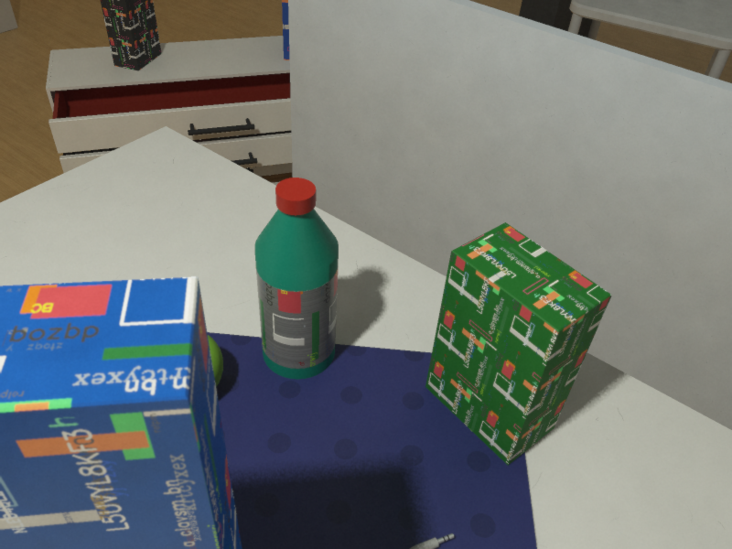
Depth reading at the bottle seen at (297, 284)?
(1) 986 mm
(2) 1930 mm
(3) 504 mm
3
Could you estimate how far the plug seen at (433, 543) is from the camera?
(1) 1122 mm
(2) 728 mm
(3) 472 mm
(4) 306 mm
3
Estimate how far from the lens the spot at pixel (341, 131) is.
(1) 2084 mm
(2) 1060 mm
2
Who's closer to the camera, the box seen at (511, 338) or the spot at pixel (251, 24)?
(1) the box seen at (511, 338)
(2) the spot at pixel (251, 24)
1
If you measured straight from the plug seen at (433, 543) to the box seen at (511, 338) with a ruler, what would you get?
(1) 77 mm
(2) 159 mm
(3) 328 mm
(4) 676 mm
2
